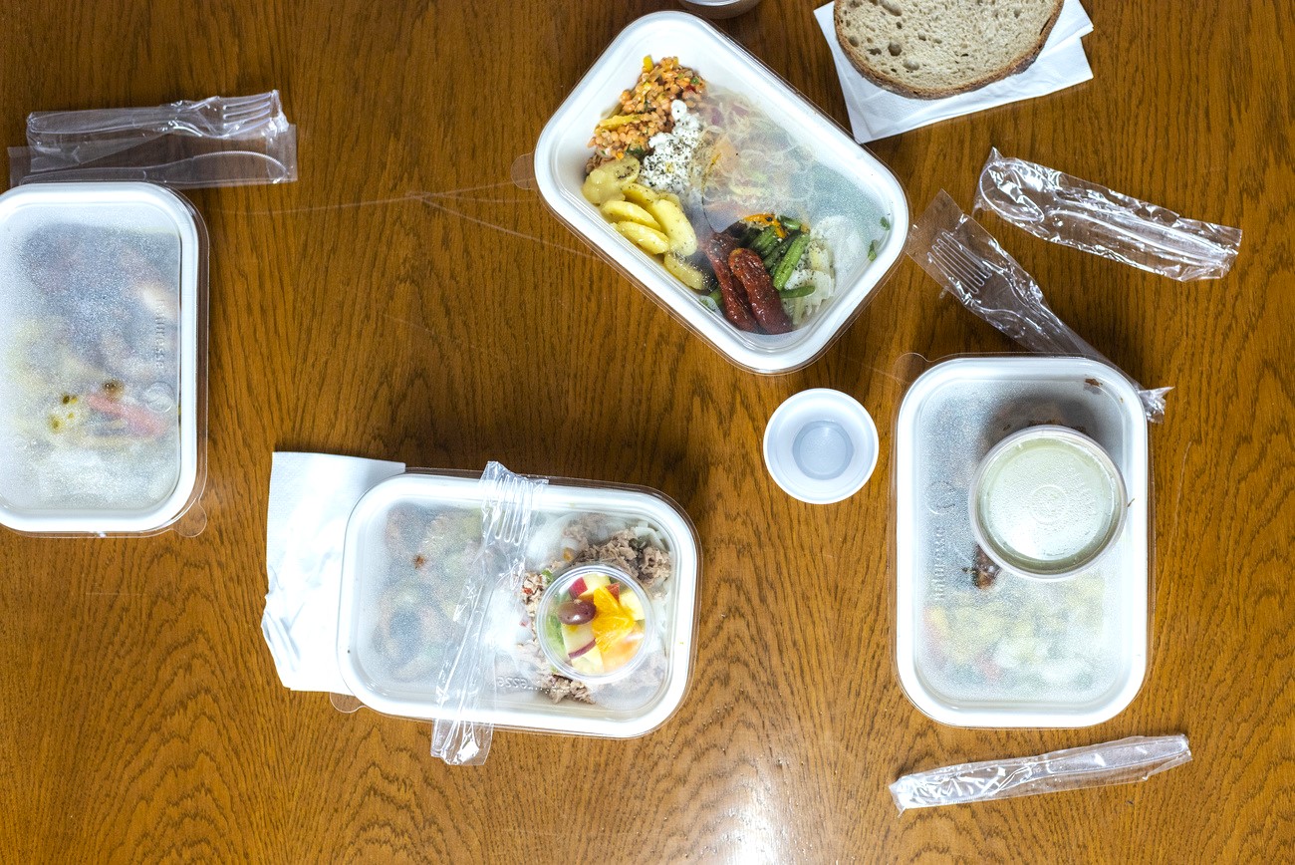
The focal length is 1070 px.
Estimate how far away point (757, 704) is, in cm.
68.7
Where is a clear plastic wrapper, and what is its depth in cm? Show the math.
Position in the image: (475, 618)
Opposite edges: (452, 762), (512, 472)
Size in the image = √((512 - 452)² + (762 - 472)²) = 296 px
Actual size ≈ 17.9 cm
Distance from the camera = focal length · actual size / size in the image = 1070 · 17.9 / 296 = 64.7 cm
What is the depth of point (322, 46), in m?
0.70
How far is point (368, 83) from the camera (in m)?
0.70
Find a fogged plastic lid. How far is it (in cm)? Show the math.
Position in the image: (991, 605)
Opposite edges: (1004, 359), (1024, 724)
Size in the image = √((1024 - 1004)² + (724 - 359)²) = 366 px
Actual size ≈ 21.8 cm
Distance from the camera = focal length · actual size / size in the image = 1070 · 21.8 / 366 = 63.7 cm
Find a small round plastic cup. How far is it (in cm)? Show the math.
Position in the image: (1047, 502)
Opposite edges: (971, 517), (1123, 487)
Size in the image = √((1123 - 971)² + (517 - 487)²) = 155 px
Actual size ≈ 8.7 cm
Distance from the camera = focal length · actual size / size in the image = 1070 · 8.7 / 155 = 60.1 cm
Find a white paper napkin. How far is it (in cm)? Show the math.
Position in the image: (310, 559)
Opposite edges: (294, 689), (323, 453)
Size in the image = √((323 - 294)² + (689 - 453)²) = 238 px
Actual size ≈ 15.4 cm
Distance from the camera = focal length · actual size / size in the image = 1070 · 15.4 / 238 = 69.2 cm
